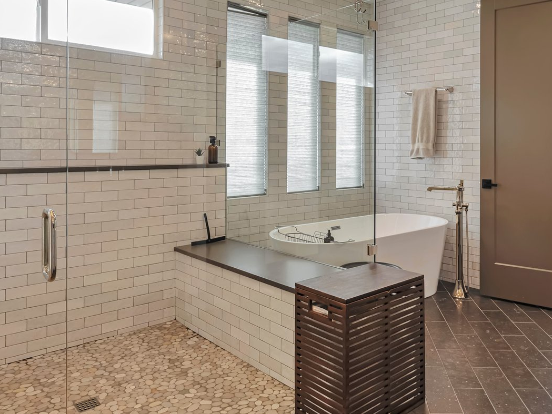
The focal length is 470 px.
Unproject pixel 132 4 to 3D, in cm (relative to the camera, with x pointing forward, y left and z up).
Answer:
(240, 71, 103)

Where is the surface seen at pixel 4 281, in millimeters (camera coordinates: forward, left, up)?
(2002, 1008, -269)

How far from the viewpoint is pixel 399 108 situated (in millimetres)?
4568

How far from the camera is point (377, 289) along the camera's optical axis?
2.15 meters

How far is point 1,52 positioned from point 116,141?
58cm

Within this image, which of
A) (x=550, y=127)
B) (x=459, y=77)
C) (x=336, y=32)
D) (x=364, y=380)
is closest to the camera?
(x=364, y=380)

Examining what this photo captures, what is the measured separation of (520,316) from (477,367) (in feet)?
3.19

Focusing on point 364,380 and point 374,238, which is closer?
point 364,380

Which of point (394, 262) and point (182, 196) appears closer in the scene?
point (182, 196)

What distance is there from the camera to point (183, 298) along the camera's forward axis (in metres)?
2.80

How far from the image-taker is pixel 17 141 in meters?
2.03

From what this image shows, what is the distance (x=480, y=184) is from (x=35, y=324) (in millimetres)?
3315

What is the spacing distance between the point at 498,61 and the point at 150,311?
3.17m

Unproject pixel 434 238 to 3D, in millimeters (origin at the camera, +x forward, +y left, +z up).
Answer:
(3839, -1349, -258)

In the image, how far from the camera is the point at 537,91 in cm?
334

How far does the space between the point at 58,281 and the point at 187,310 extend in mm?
892

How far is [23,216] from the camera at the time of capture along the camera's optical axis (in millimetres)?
2030

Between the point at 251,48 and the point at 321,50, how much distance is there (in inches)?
17.4

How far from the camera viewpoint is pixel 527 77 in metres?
3.39

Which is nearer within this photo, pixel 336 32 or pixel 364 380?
pixel 364 380

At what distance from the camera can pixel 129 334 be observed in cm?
247

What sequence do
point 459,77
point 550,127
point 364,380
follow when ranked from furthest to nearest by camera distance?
point 459,77 → point 550,127 → point 364,380

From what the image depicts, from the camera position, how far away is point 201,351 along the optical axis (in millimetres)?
2858
